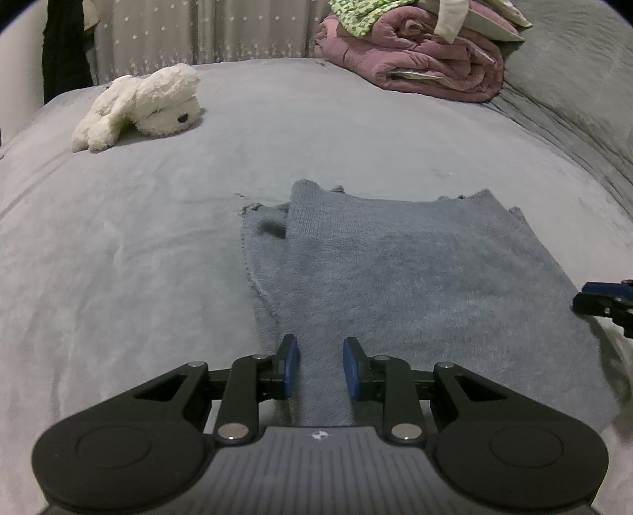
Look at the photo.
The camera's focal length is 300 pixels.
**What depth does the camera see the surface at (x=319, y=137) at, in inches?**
Around 16.3 inches

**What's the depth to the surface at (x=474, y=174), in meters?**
Around 0.389 meters

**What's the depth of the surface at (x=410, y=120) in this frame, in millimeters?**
Around 533 millimeters

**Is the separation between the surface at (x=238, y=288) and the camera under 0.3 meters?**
Yes

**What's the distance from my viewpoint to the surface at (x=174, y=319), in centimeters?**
Around 18.4 centimeters

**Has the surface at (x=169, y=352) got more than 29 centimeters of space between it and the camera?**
No

